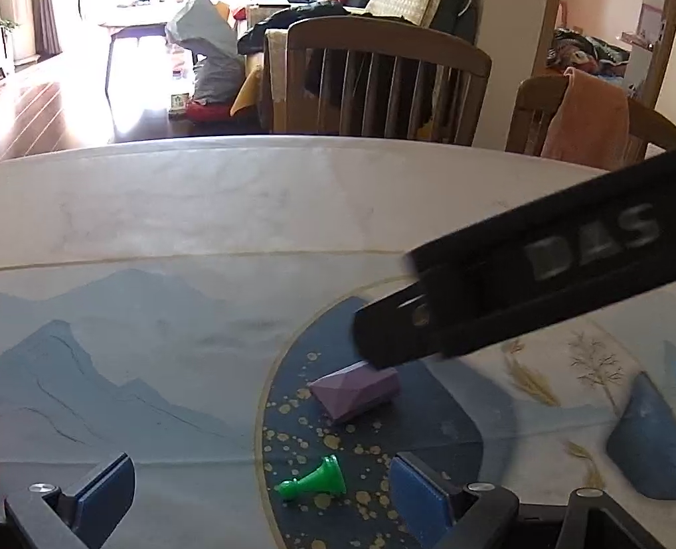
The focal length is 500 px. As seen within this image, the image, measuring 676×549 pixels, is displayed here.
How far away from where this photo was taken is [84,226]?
1.013 ft

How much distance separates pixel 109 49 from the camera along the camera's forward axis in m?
2.671

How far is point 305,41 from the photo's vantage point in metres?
0.977

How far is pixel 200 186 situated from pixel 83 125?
2499mm

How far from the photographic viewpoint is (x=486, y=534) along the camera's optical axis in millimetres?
83

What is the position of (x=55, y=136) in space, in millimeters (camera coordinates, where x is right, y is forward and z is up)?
(-1444, 2253, 781)

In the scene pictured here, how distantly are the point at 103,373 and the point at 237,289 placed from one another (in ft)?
0.294

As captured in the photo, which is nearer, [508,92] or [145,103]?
[508,92]

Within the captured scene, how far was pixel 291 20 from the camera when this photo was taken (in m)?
2.042

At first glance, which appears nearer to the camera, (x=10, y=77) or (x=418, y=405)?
(x=418, y=405)

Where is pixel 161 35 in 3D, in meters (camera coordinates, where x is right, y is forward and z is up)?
(-0.991, 2.627, 1.480)

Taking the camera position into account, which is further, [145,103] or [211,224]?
[145,103]

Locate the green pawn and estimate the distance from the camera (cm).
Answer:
(313, 480), 17.9 cm

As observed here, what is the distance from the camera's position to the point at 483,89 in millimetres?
1038

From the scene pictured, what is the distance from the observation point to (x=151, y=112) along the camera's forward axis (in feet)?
8.408

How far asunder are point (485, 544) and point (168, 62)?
3.354 metres

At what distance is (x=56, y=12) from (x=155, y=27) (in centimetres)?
189.5

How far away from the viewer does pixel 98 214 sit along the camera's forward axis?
32.2 cm
